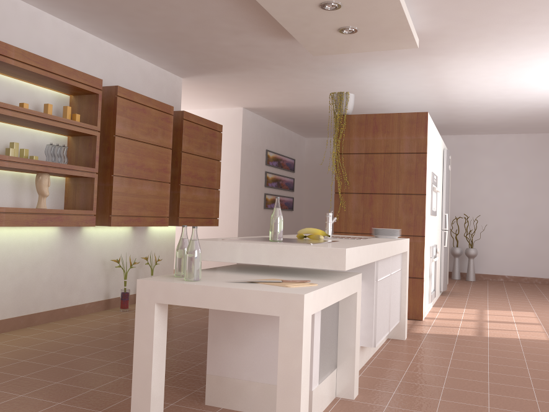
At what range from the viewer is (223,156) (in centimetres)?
800

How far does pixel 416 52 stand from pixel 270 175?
4.25m

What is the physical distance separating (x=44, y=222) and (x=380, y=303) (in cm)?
241

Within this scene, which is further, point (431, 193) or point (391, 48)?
point (431, 193)

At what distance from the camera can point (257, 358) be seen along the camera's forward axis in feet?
8.57

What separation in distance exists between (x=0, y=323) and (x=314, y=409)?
265 cm

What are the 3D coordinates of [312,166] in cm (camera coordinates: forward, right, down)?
(1064, 74, -76)

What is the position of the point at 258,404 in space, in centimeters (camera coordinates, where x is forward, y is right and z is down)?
(260, -7, 93)

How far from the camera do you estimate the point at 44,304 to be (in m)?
4.44

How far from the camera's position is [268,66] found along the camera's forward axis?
18.7 ft

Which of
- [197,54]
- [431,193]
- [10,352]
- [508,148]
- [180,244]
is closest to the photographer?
[180,244]

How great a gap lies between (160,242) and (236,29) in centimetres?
253

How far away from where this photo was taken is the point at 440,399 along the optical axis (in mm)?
2944

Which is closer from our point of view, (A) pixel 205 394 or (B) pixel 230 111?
(A) pixel 205 394

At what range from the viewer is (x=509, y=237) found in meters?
9.36

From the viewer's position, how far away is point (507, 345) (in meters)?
4.32

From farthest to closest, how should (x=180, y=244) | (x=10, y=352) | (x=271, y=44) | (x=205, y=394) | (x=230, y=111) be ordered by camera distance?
(x=230, y=111) → (x=271, y=44) → (x=10, y=352) → (x=205, y=394) → (x=180, y=244)

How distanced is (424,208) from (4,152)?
3.66 metres

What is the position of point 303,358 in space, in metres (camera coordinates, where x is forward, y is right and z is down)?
(2.04, 0.11, 0.56)

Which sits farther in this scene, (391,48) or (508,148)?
(508,148)

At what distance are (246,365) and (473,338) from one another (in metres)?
2.62

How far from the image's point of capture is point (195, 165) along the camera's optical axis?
5.92 meters

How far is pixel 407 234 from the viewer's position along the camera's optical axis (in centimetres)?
534
